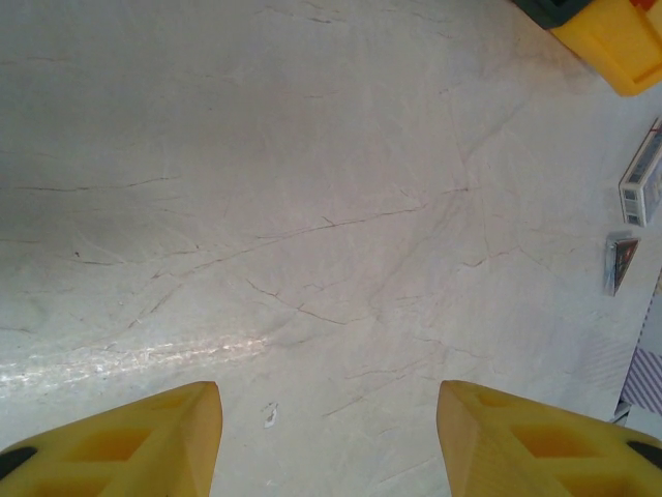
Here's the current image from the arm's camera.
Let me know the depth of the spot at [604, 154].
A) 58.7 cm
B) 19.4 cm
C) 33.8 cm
C
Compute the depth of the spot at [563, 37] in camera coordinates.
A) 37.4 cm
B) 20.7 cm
B
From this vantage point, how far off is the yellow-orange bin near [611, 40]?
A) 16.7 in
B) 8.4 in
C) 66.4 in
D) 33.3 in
B
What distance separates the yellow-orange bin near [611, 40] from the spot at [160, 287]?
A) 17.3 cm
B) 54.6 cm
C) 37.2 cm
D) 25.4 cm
D
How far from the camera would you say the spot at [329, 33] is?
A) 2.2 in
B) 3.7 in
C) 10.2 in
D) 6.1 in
D
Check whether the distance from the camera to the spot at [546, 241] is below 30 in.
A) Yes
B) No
A
